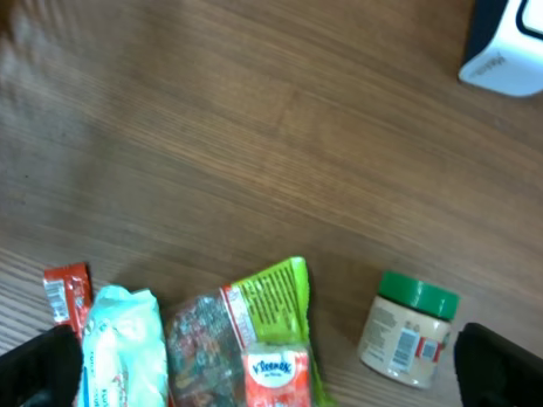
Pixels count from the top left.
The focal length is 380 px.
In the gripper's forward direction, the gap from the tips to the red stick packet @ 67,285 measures 18.0 cm.
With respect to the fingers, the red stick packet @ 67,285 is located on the left.
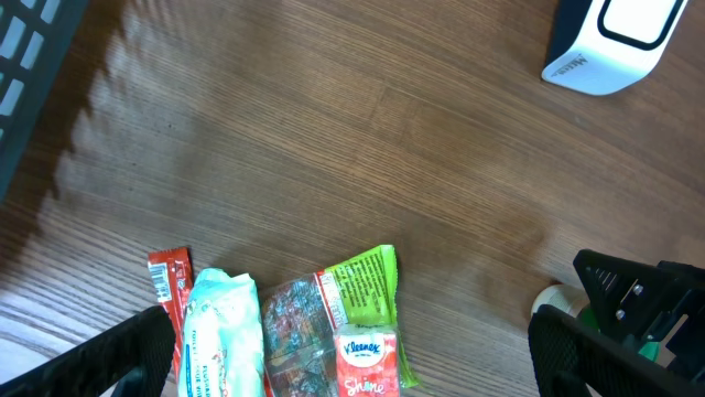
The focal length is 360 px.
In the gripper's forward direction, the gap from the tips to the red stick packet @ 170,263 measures 18.3 cm.
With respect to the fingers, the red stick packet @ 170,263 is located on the left.
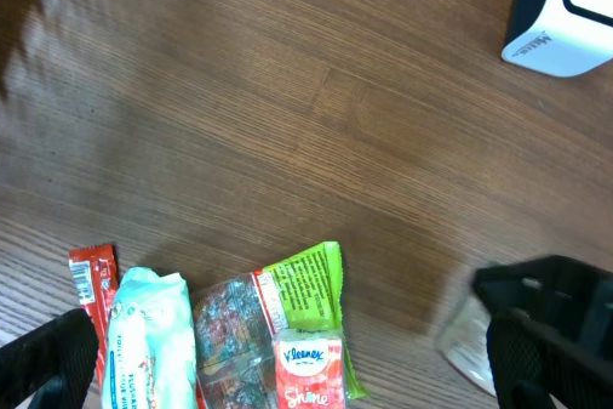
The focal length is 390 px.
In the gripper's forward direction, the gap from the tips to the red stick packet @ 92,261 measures 18.3 cm.
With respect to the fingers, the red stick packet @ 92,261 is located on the left.
